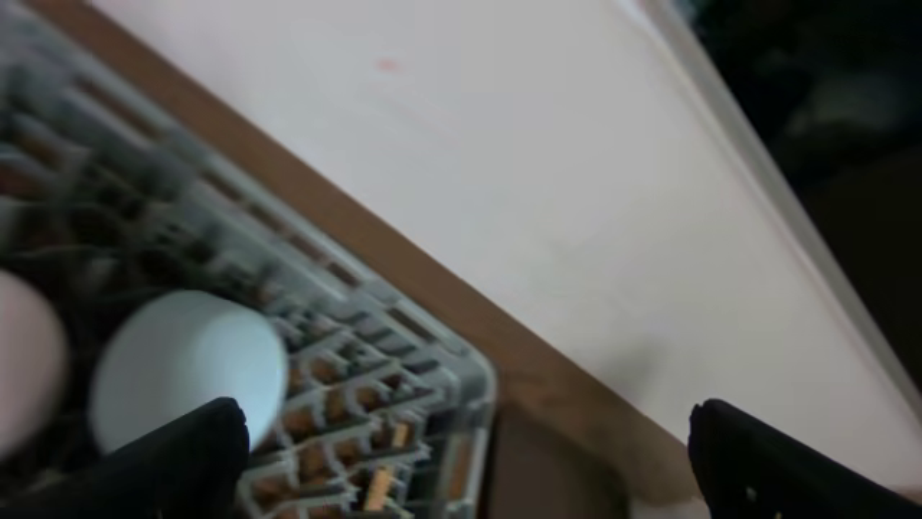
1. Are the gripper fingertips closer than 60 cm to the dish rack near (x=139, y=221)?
yep
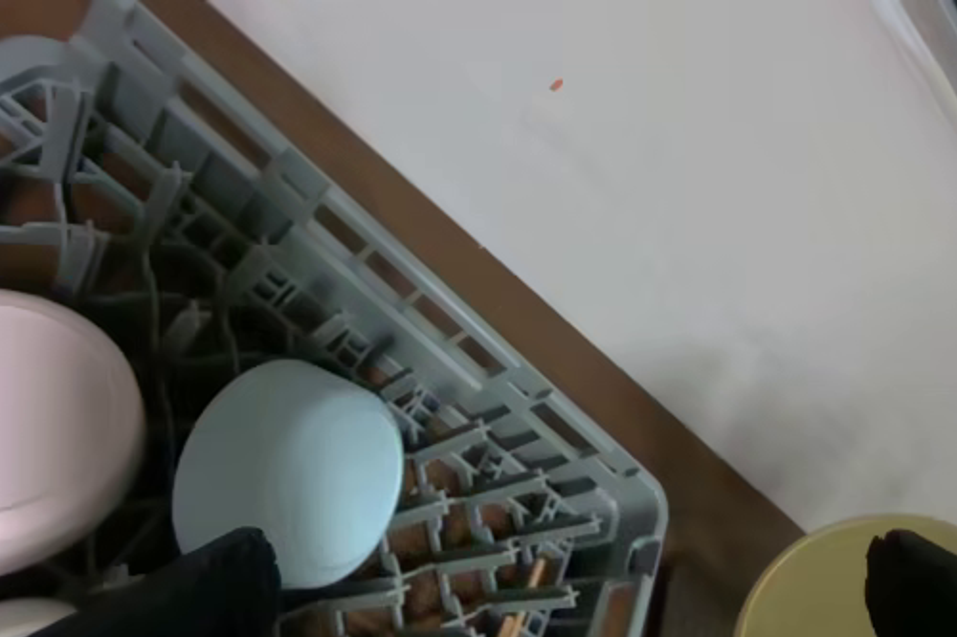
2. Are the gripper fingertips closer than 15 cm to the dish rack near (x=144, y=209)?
nope
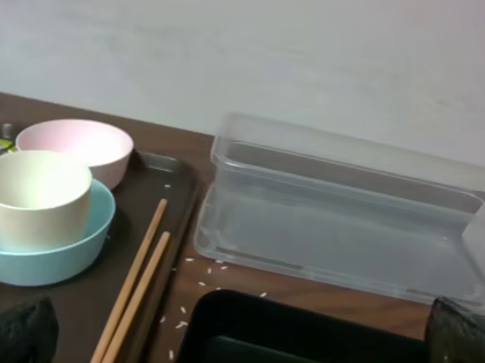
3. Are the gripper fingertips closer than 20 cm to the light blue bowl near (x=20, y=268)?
nope
